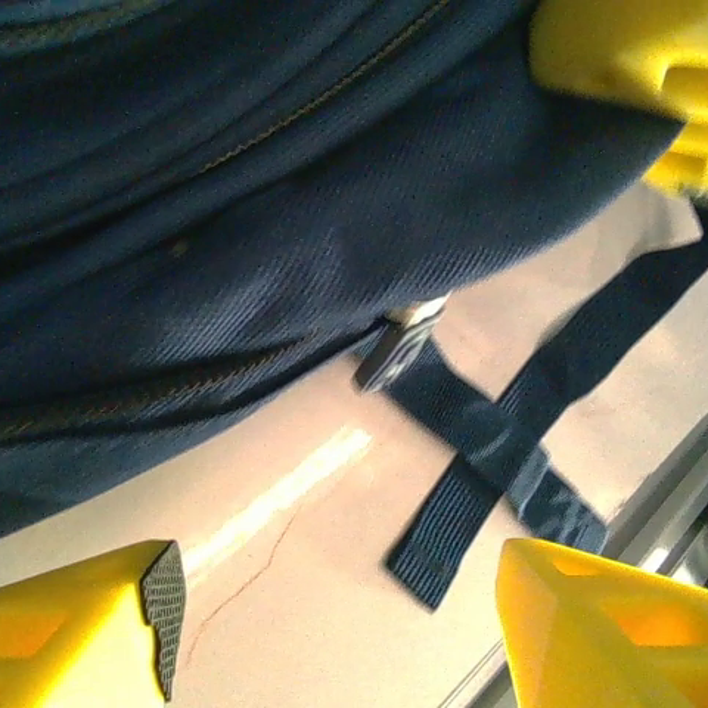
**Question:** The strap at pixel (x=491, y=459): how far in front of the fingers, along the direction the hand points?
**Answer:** 0.092 meters

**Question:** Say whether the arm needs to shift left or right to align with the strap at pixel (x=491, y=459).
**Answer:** right

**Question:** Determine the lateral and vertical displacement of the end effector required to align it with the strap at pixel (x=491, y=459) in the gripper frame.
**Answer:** right: 0.052 meters, down: 0.048 meters

